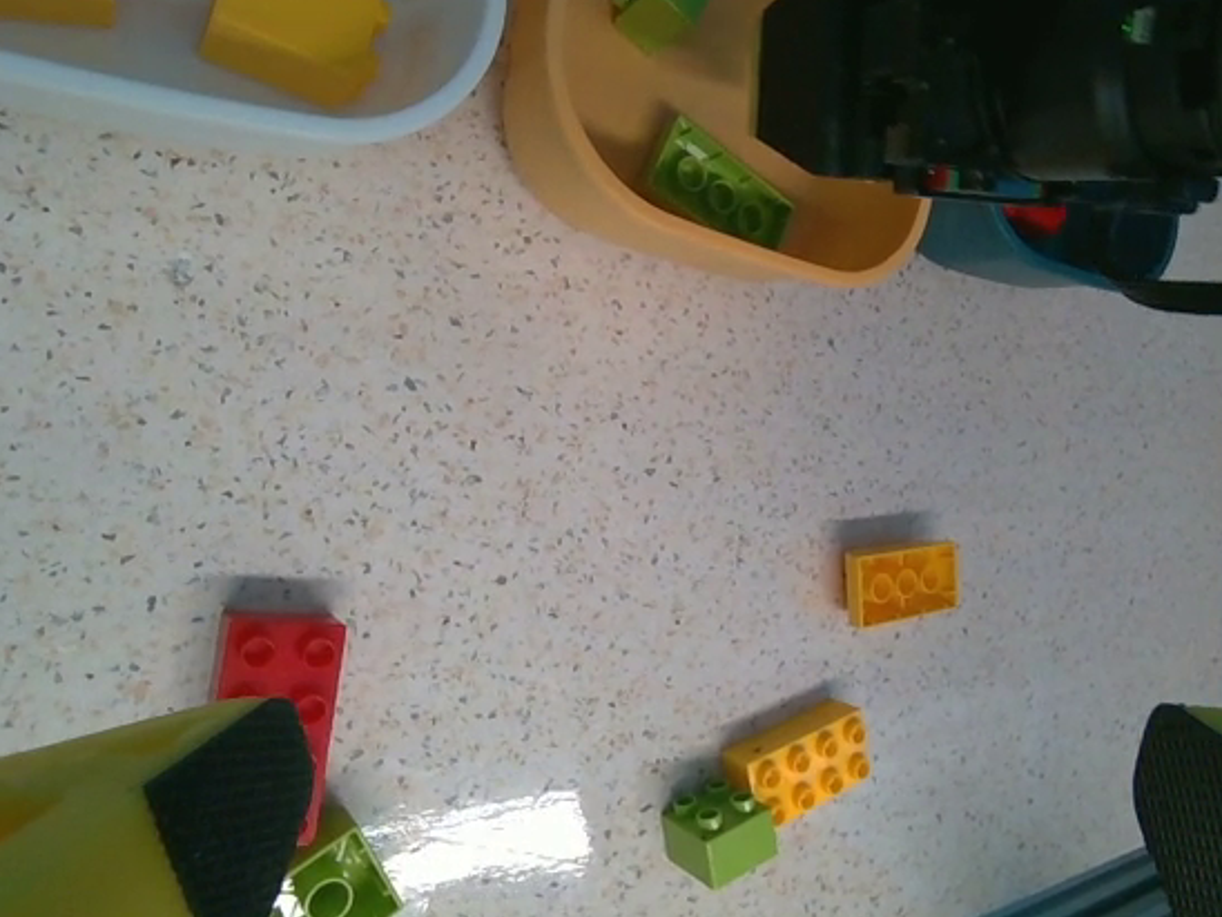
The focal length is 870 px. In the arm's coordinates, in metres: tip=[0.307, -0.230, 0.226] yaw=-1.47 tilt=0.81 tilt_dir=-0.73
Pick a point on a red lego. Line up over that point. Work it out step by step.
Red lego: at (275, 654)
Where the gripper would land: (297, 561)
Gap right in the picture ~ -0.009 m
Gap up in the picture ~ -0.024 m
Picture right, in the arm's axes = (cos(yaw), sin(yaw)) = (cos(-1.47), sin(-1.47)) = (0.101, -0.995)
Picture up, in the arm's axes = (-sin(yaw), cos(yaw)) = (0.995, 0.101)
Move = gap right * picture right + gap up * picture up = -0.009 * (0.101, -0.995) + (-0.024) * (0.995, 0.101) = (-0.025, 0.007) m
Target = tip + move = (0.307, -0.230) + (-0.025, 0.007) = (0.282, -0.223) m
Length of the move = sqrt((-0.025)**2 + 0.007**2) = 0.026 m
Lined up to begin with (within 0.02 m)? 0.026 >= 0.02, so no
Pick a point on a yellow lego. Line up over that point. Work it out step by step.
Yellow lego: at (801, 764)
Where the gripper would land: (297, 561)
Gap right in the picture ~ 0.187 m
Gap up in the picture ~ -0.093 m
Picture right, in the arm's axes = (cos(yaw), sin(yaw)) = (cos(-1.47), sin(-1.47)) = (0.101, -0.995)
Picture up, in the arm's axes = (-sin(yaw), cos(yaw)) = (0.995, 0.101)
Move = gap right * picture right + gap up * picture up = 0.187 * (0.101, -0.995) + (-0.093) * (0.995, 0.101) = (-0.074, -0.195) m
Target = tip + move = (0.307, -0.230) + (-0.074, -0.195) = (0.233, -0.425) m
Length of the move = sqrt((-0.074)**2 + (-0.195)**2) = 0.209 m
Lined up to begin with (within 0.02 m)? 0.209 >= 0.02, so no
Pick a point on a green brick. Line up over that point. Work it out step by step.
Green brick: at (721, 837)
Where the gripper would land: (297, 561)
Gap right in the picture ~ 0.139 m
Gap up in the picture ~ -0.108 m
Picture right, in the arm's axes = (cos(yaw), sin(yaw)) = (cos(-1.47), sin(-1.47)) = (0.101, -0.995)
Picture up, in the arm's axes = (-sin(yaw), cos(yaw)) = (0.995, 0.101)
Move = gap right * picture right + gap up * picture up = 0.139 * (0.101, -0.995) + (-0.108) * (0.995, 0.101) = (-0.093, -0.149) m
Target = tip + move = (0.307, -0.230) + (-0.093, -0.149) = (0.214, -0.379) m
Length of the move = sqrt((-0.093)**2 + (-0.149)**2) = 0.176 m
Lined up to begin with (within 0.02 m)? 0.176 >= 0.02, so no
